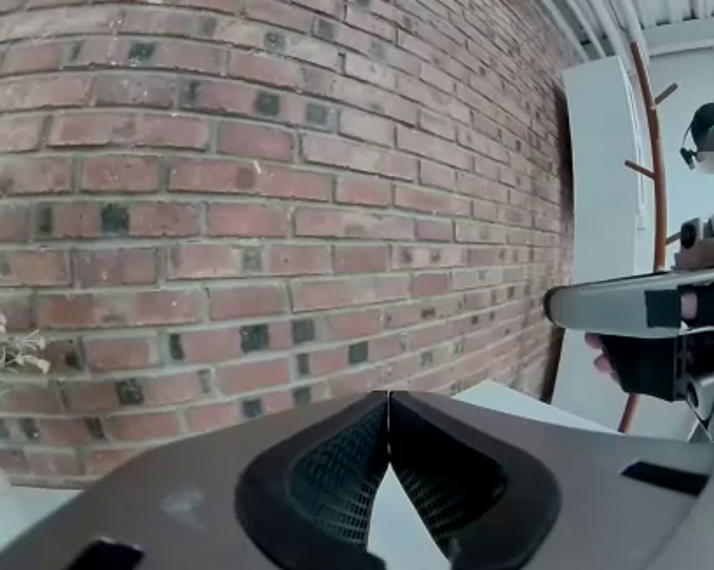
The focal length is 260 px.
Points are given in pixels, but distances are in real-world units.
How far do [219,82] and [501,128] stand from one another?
28.16 inches

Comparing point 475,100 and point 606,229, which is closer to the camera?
point 475,100

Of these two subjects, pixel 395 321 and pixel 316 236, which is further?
pixel 395 321

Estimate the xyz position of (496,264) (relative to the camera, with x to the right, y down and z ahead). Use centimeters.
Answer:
(38.7, -5.5, 67.2)

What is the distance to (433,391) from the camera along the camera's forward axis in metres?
0.60

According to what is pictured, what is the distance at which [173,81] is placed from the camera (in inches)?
10.39

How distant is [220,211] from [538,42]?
1402mm

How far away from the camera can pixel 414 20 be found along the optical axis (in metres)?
0.42

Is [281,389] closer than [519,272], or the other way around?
[281,389]

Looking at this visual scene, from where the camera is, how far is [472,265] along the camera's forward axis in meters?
0.61

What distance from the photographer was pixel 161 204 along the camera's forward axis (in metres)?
0.29

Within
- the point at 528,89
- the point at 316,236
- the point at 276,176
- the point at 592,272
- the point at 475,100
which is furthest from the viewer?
the point at 592,272

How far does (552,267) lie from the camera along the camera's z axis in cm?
88.8

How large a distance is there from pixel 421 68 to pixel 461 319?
595 millimetres

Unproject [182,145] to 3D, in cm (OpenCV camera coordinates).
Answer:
(-23.6, -18.0, 29.2)

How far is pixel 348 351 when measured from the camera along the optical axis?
0.47m

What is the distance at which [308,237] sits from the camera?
0.41 meters

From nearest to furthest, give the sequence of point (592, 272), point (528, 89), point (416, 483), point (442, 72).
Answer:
point (416, 483) < point (442, 72) < point (528, 89) < point (592, 272)

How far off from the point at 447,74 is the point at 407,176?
1.019ft

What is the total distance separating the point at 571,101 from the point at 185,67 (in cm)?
128.8

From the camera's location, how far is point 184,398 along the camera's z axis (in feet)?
1.12

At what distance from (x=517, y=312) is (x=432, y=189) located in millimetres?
539

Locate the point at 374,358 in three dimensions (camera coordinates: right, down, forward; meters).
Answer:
(0.033, 0.142, 0.502)
